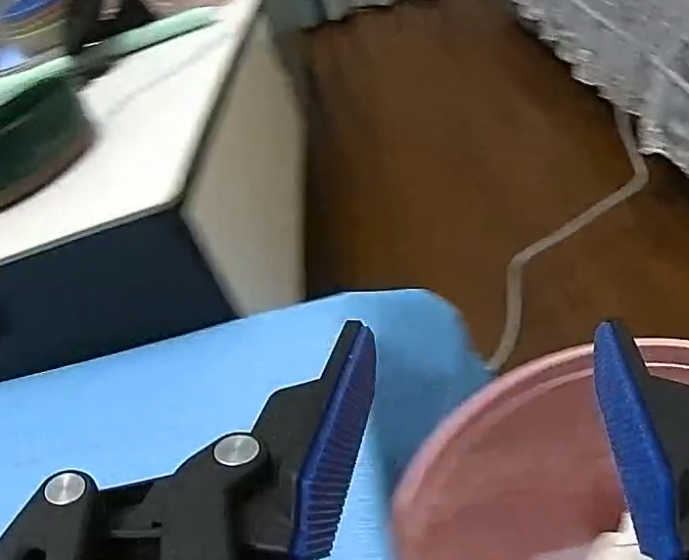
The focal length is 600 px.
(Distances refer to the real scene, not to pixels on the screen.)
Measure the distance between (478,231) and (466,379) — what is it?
480 millimetres

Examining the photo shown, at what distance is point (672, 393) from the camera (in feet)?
0.282

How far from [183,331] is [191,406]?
0.069 metres

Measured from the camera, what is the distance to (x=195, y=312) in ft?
1.318

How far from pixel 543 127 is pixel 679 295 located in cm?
51.7

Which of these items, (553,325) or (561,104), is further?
(561,104)

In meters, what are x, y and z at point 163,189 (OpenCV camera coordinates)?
(-0.114, -0.052, 0.362)

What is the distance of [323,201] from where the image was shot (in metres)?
1.134

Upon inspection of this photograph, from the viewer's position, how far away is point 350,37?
1874 millimetres

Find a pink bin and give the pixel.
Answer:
[543, 490]

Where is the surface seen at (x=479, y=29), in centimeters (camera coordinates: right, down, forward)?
(37.4, -72.2, 160.1)

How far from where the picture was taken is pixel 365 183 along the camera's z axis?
113.5 cm

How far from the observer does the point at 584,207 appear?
86.7cm

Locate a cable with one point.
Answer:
(567, 230)

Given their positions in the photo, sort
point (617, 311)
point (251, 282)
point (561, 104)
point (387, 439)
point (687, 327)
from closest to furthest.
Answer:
point (387, 439) < point (251, 282) < point (687, 327) < point (617, 311) < point (561, 104)

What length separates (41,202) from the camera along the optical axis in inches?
16.53

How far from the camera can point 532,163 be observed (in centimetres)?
100.1

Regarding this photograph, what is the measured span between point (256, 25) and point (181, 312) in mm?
480

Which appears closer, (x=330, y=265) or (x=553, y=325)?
(x=553, y=325)
